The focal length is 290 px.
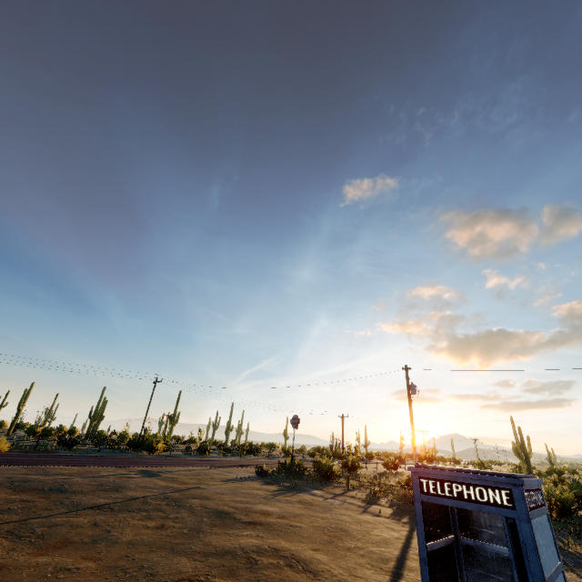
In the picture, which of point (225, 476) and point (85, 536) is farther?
point (225, 476)

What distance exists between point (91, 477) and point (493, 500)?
19.8 metres

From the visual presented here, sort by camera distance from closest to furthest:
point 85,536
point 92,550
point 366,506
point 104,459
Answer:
point 92,550 < point 85,536 < point 366,506 < point 104,459

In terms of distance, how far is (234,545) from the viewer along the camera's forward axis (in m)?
8.35

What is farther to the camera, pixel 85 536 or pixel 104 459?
pixel 104 459

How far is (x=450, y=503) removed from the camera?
283cm

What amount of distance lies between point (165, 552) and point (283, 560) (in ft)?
10.2

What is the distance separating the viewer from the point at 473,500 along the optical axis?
2725mm

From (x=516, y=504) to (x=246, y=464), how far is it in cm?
3242

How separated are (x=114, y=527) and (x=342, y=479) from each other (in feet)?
59.0

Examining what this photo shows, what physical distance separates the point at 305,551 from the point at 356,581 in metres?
2.01

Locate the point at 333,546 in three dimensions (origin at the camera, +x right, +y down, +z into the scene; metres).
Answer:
(1.33, 8.03, 9.16)

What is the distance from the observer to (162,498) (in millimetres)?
12859

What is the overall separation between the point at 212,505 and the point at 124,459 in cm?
1699

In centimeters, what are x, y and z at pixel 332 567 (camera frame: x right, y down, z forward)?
(107, 715, 751)

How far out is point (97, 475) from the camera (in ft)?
54.0

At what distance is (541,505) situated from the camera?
2900 millimetres

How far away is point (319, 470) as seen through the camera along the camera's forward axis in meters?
23.7

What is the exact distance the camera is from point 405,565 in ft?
26.7

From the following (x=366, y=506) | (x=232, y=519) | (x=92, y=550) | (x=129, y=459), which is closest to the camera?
(x=92, y=550)

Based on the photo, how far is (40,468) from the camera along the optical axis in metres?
16.8

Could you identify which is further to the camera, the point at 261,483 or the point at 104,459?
the point at 104,459

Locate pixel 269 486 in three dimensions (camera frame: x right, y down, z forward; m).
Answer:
(-1.34, 12.28, 18.23)
